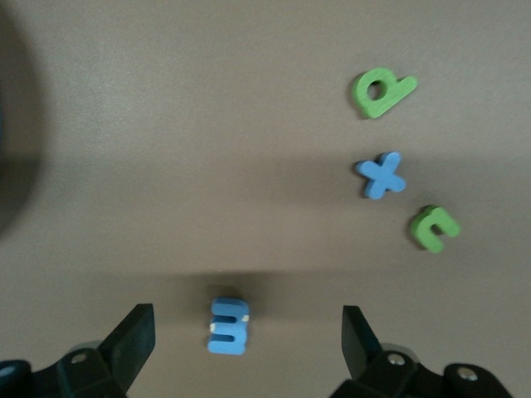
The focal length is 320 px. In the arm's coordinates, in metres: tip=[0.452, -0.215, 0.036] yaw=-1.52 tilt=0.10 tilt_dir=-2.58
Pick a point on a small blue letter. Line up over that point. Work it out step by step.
Small blue letter: pixel (230, 326)
Going straight down, the gripper lands at: (248, 286)
Offset right in the image ≈ -0.012 m
Offset up in the image ≈ -0.024 m
Image right, in the arm's axes = (cos(yaw), sin(yaw)) = (cos(-1.52), sin(-1.52)) = (0.051, -0.999)
Image up, in the arm's axes = (-sin(yaw), cos(yaw)) = (0.999, 0.051)
Move = offset right × image right + offset up × image up = -0.012 × (0.051, -0.999) + (-0.024) × (0.999, 0.051) = (-0.025, 0.011) m
Goal = tip + move = (0.452, -0.215) + (-0.025, 0.011) = (0.427, -0.204) m
Length of the move = √((-0.025)² + 0.011²) = 0.027 m
Lined up already (within 0.02 m)? 0.027 ≥ 0.02, so no
